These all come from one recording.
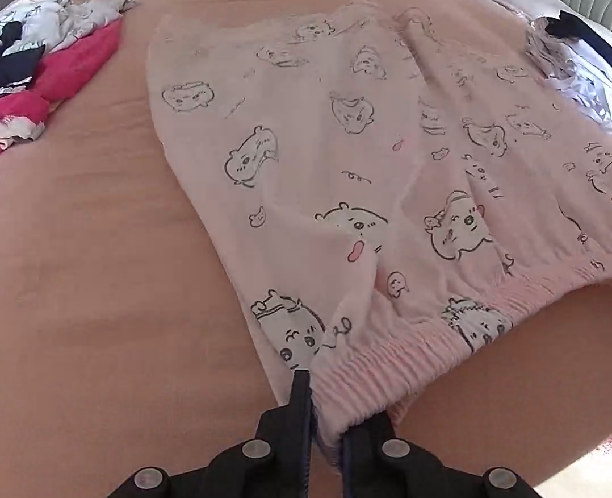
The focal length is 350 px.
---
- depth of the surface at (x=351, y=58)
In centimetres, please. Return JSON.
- {"result_cm": 25.0}
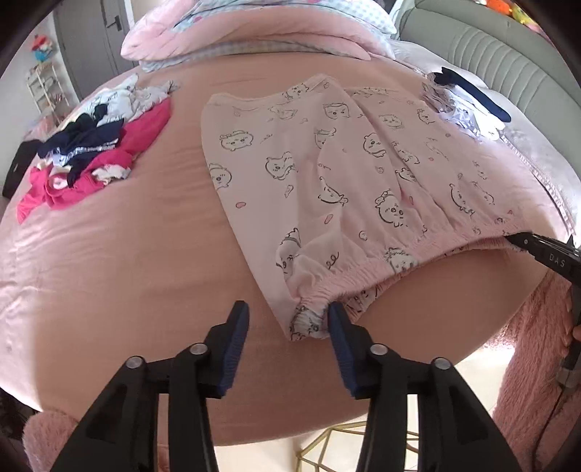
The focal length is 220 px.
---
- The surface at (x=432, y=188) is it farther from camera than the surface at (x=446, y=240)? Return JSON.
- {"result": true}
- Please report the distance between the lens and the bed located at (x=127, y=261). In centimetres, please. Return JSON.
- {"result_cm": 16.9}
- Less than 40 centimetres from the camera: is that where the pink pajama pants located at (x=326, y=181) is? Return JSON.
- {"result": true}
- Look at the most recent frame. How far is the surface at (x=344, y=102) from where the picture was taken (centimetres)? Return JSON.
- {"result_cm": 26.1}
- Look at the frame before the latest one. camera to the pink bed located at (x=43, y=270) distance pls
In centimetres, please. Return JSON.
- {"result_cm": 15.1}
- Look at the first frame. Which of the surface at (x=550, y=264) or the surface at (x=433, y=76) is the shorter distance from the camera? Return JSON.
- {"result": "surface at (x=550, y=264)"}
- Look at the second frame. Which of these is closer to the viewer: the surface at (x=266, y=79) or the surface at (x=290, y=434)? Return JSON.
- {"result": "surface at (x=290, y=434)"}
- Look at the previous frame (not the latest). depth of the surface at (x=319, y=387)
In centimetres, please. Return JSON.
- {"result_cm": 9.9}
